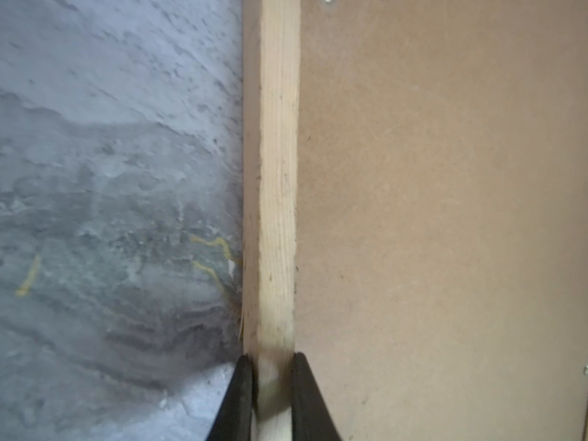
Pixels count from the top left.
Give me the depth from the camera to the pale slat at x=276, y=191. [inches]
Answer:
3.2
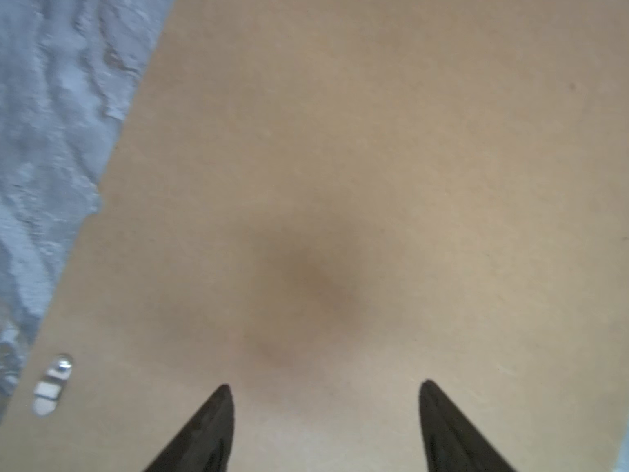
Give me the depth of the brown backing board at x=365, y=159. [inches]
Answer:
5.3
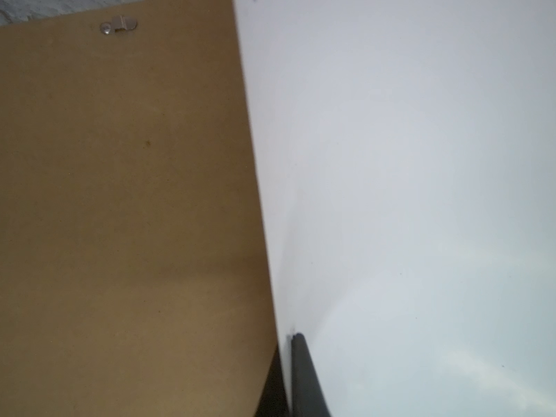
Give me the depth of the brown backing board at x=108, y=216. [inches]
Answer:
6.2
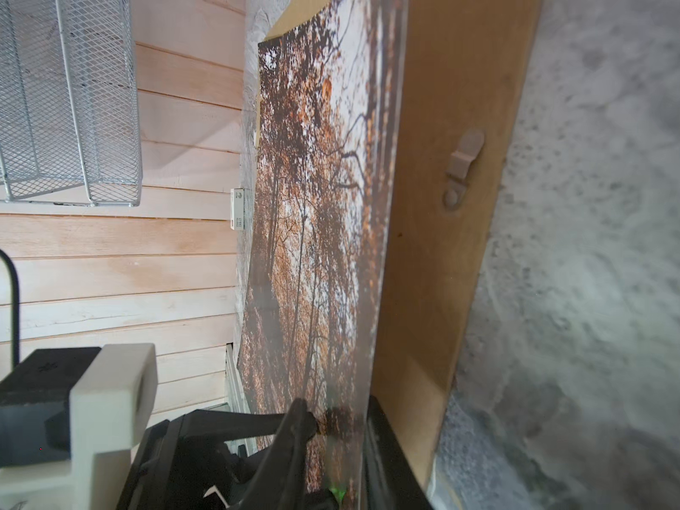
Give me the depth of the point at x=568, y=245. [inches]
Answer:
2.6
